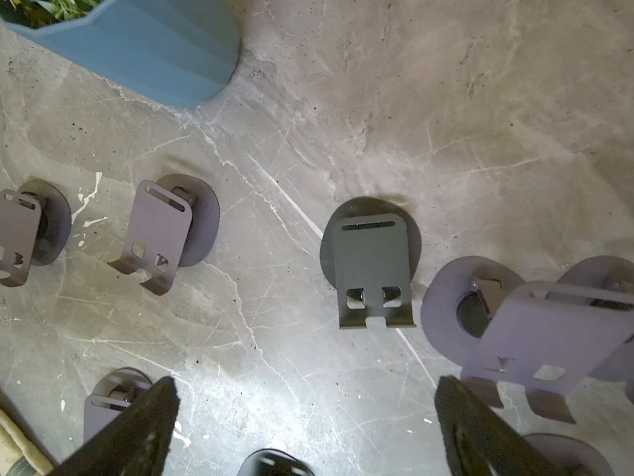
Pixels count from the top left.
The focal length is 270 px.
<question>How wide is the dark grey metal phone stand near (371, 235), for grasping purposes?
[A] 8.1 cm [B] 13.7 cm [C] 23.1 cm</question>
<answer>[A]</answer>
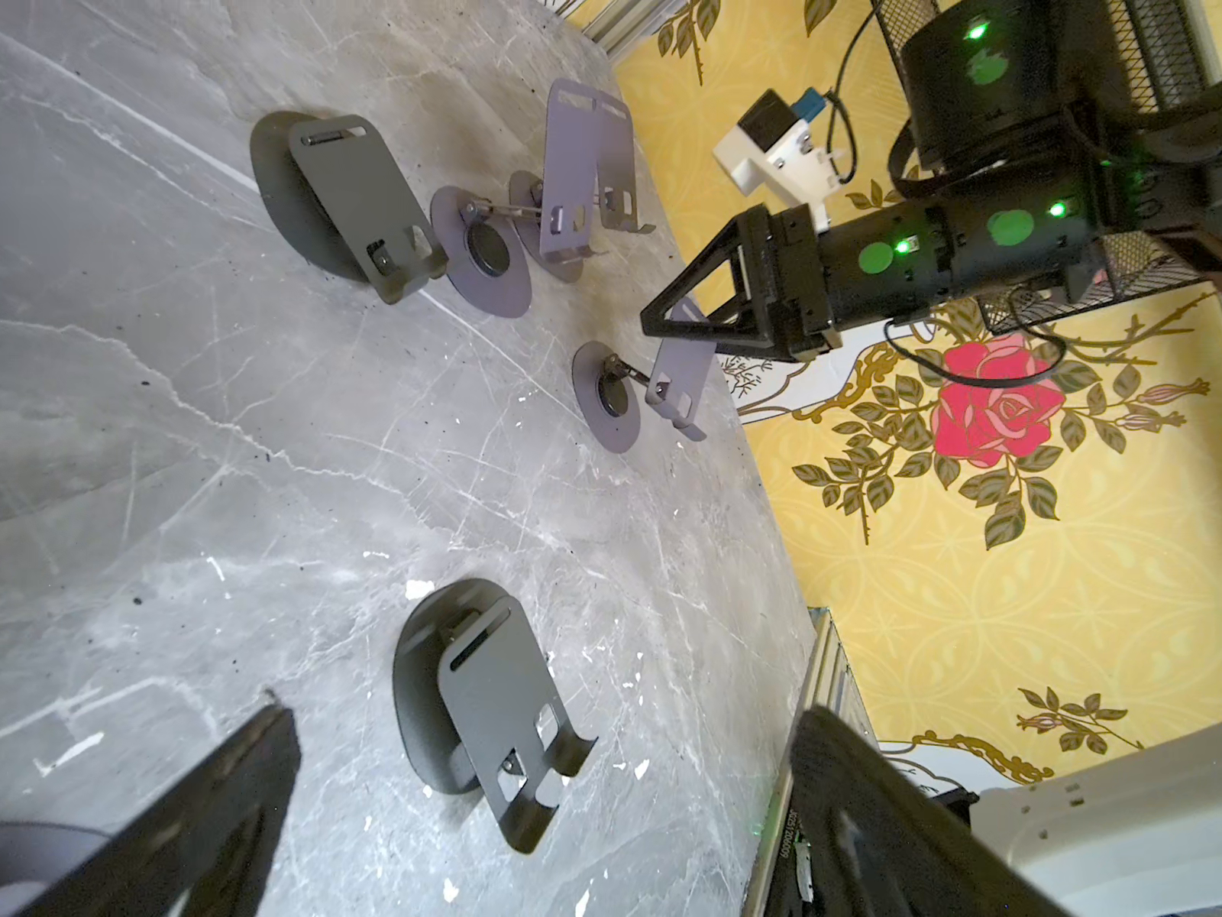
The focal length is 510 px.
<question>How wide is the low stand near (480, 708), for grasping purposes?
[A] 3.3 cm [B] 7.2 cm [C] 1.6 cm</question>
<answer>[B]</answer>
